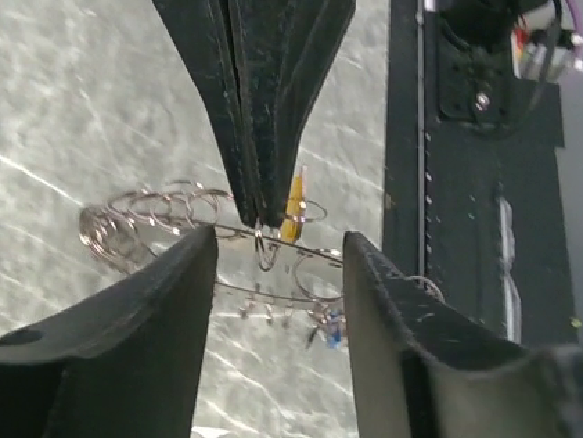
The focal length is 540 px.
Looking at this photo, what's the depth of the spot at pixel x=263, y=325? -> 16.2 in or so.
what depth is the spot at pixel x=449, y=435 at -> Its depth is about 2.1 in.
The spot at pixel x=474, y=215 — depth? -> Somewhere near 17.4 in.
